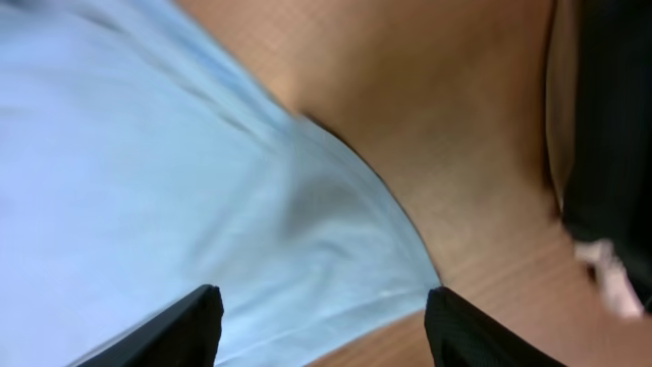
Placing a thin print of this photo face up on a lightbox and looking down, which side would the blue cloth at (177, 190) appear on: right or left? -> Left.
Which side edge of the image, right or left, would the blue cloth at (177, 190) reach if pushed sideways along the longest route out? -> Right.
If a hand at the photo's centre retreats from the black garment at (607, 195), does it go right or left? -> Left.
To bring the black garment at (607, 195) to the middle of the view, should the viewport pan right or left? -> Right.
